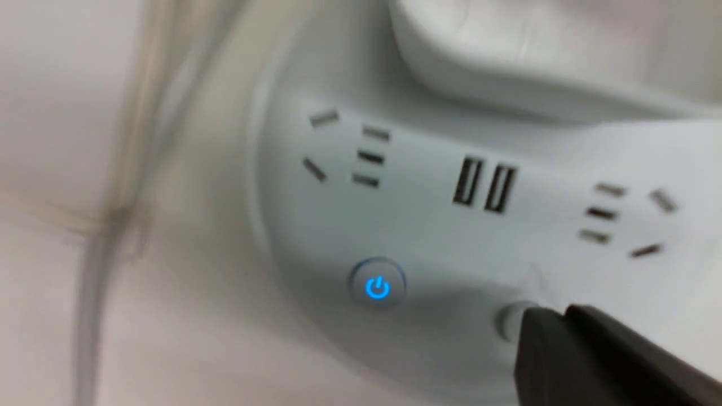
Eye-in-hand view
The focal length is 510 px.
From the camera's viewpoint, the closer of the spot at (223,376) and the small plain button near (509,322) is the small plain button near (509,322).
Seen from the camera, the spot at (311,209) lies at a depth of 15.8 centimetres.
Along the camera's viewing axis, the spot at (404,386) is 17.0 centimetres out.
The distance from the camera to the spot at (595,385) is 8.6 centimetres.
distance from the spot at (223,376) to the small plain button near (509,322) is roughly 11.0 centimetres
The z-distance from the camera to the spot at (171,133) is 17.1 centimetres.
Looking through the camera, the spot at (330,101) is about 15.2 centimetres away.
The distance between the lens and the spot at (243,166) is 17.8 centimetres.
